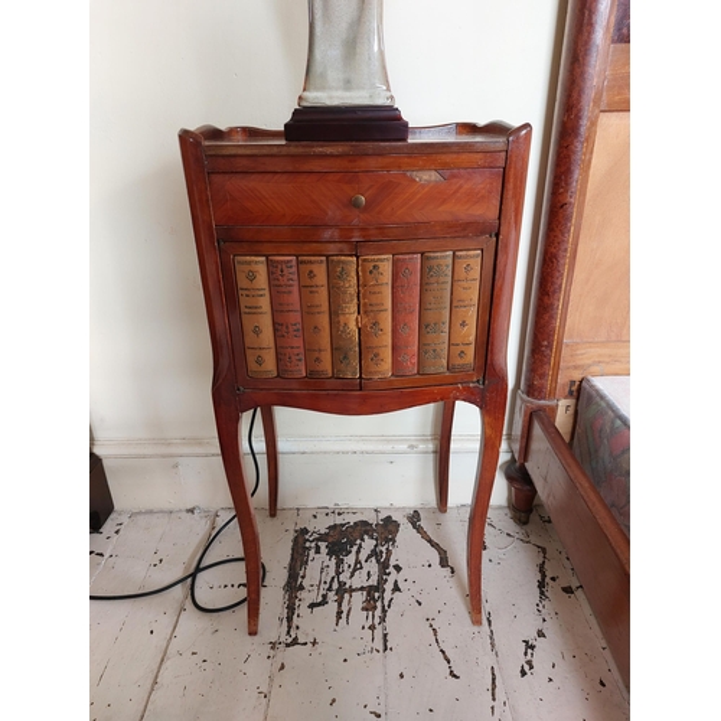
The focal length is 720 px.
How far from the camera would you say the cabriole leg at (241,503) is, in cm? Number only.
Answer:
106.6
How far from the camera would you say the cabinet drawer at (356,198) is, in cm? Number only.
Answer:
87.8
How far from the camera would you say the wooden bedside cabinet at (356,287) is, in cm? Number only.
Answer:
91.6
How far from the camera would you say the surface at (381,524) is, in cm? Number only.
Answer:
134.5
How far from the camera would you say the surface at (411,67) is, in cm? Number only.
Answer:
110.0
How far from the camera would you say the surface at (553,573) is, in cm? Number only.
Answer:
123.4
